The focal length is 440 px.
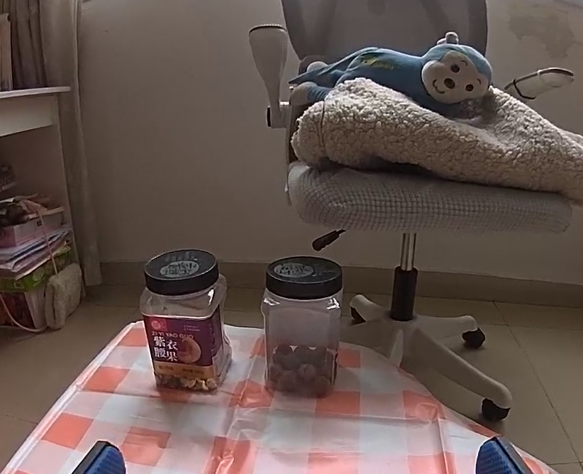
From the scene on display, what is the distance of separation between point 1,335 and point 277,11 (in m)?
1.331

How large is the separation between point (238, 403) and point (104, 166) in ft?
3.758

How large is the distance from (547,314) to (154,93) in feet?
4.814

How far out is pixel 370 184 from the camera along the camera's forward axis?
23.32 inches

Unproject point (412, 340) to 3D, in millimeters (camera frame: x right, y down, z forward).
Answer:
(260, 217, 892)

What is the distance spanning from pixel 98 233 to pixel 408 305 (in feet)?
3.637

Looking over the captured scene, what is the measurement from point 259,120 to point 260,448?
1.057 m

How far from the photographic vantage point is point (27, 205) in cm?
116.4

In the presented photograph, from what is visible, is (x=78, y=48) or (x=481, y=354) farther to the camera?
(x=78, y=48)

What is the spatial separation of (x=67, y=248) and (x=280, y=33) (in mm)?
1017

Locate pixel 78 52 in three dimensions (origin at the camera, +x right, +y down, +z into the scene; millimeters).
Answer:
(-716, -668, 1283)

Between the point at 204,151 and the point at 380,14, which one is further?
the point at 204,151

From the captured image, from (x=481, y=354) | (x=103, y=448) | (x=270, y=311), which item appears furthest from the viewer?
(x=481, y=354)

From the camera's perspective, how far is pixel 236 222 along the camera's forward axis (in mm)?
1411

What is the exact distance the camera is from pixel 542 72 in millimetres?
702

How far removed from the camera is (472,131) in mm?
589

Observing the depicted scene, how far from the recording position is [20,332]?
120.1cm

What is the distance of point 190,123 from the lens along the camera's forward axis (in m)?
1.329

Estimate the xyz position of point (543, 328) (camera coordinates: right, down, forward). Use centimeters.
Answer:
(79.2, 25.6, 118.7)

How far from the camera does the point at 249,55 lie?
1.255 m

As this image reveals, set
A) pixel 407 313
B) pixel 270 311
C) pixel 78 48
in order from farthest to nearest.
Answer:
1. pixel 78 48
2. pixel 407 313
3. pixel 270 311

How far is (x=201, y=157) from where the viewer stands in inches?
53.55

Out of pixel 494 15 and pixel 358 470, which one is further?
pixel 494 15
